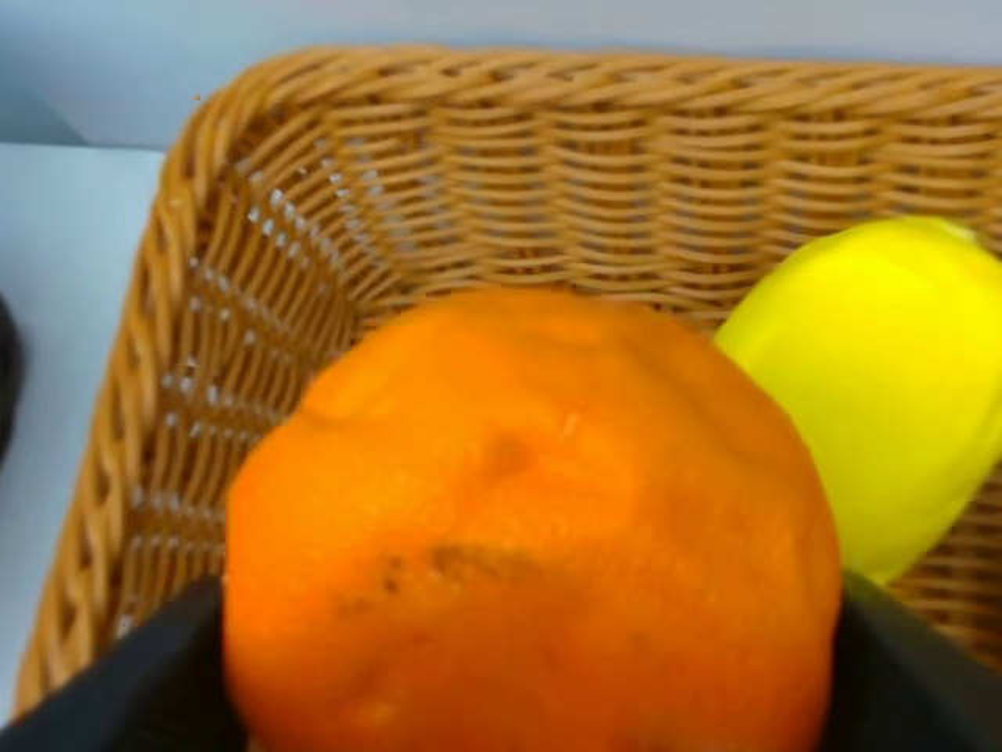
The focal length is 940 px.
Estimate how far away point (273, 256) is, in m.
0.224
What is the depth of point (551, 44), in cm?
22.3
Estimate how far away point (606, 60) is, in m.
0.208
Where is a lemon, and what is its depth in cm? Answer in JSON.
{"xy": [885, 378], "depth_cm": 17.4}
